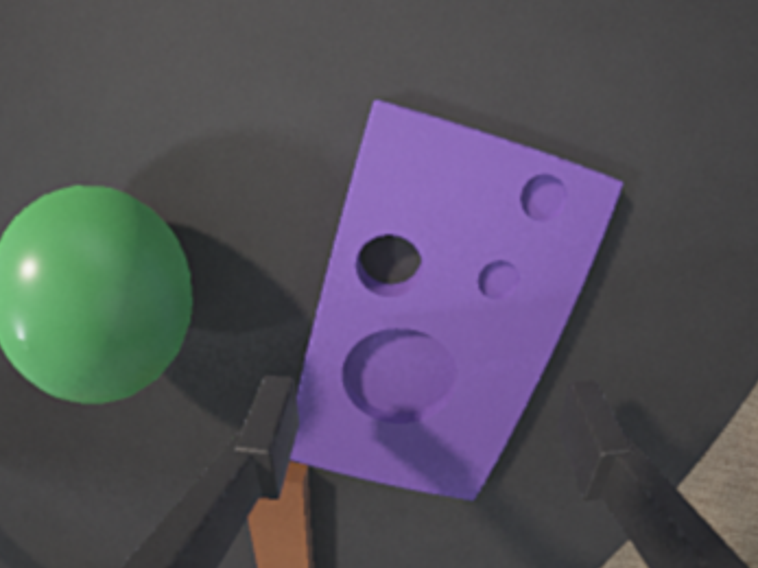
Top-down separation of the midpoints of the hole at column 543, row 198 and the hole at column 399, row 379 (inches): 3.0
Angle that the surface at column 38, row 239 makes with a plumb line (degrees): 40
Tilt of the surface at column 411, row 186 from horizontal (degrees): 0
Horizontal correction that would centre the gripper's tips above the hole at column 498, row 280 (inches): 1.4
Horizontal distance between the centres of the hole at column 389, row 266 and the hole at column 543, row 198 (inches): 2.0
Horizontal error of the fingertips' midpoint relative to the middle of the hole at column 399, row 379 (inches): 0.5
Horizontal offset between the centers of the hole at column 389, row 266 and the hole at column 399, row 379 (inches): 1.6
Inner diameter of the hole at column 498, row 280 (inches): 0.5
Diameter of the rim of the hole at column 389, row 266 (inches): 0.8
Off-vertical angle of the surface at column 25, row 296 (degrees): 67
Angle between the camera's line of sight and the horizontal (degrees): 67
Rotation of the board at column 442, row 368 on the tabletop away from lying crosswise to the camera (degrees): 74
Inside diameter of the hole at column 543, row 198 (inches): 0.6
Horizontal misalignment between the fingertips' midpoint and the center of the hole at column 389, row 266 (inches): 1.4
